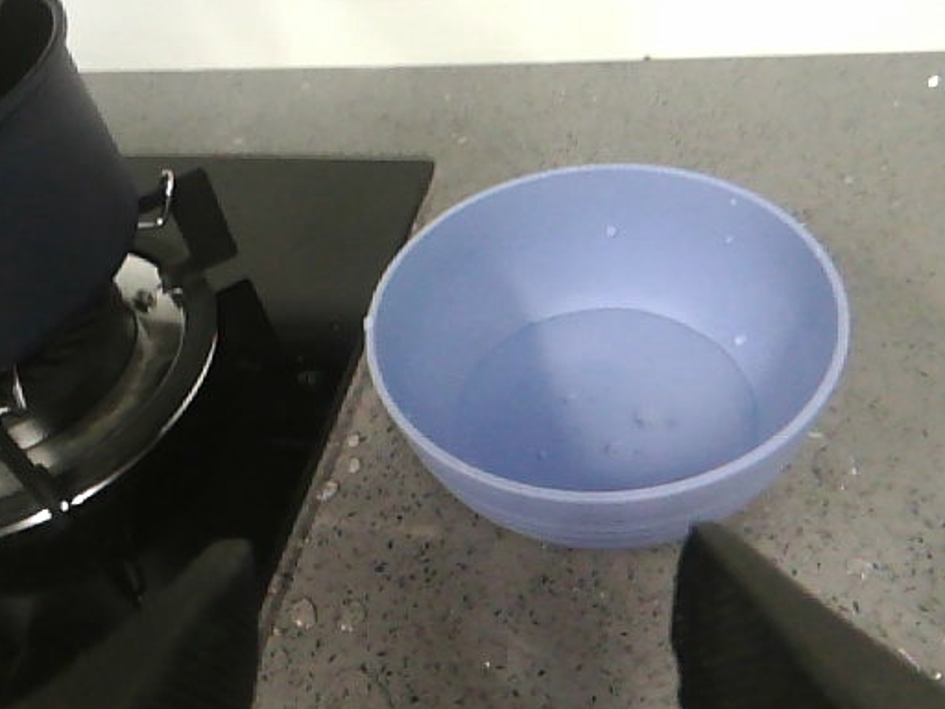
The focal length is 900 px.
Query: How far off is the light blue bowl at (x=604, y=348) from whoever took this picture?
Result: Around 34.7 cm
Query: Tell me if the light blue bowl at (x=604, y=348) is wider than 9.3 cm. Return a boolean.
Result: True
